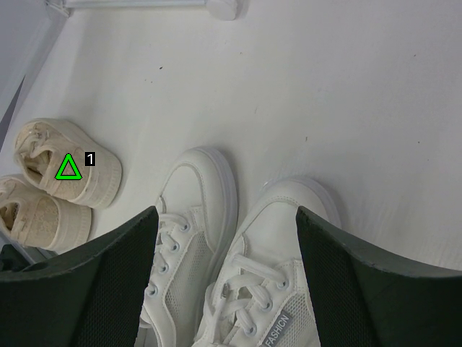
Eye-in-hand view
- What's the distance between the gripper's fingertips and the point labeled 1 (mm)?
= 275
